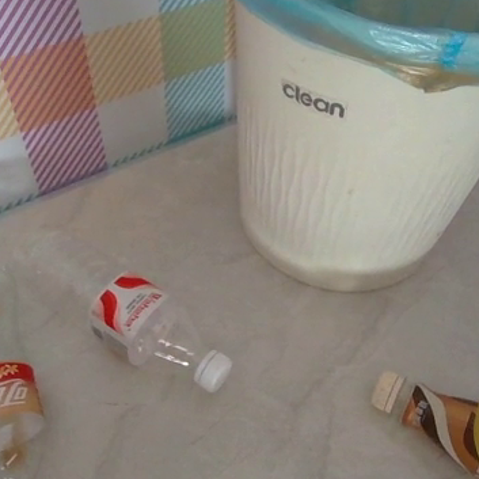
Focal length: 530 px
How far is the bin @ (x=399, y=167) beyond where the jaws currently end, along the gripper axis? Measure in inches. Roughly 11.2 inches ahead of the tips.
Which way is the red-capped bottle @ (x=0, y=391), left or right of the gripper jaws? The red-capped bottle @ (x=0, y=391)? left.
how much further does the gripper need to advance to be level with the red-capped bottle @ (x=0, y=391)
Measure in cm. Something like 22.8 centimetres.
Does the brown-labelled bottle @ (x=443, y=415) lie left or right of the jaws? Hmm, right.
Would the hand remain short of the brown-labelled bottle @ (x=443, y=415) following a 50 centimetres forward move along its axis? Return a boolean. false
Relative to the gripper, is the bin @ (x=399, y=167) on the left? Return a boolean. false
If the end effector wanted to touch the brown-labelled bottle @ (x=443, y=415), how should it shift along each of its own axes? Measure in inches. Move the gripper 6.7 inches to the right, 10.1 inches down and 9.2 inches forward.
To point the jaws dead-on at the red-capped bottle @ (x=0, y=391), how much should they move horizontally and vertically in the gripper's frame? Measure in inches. The in-plane displacement from the gripper axis to the red-capped bottle @ (x=0, y=391) amounts to 6.7 inches to the left and 8.8 inches down.
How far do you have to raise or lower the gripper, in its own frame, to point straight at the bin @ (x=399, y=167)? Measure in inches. The TCP, moving up or down in the end effector's frame to center on the bin @ (x=399, y=167), needs to go 2.6 inches down.
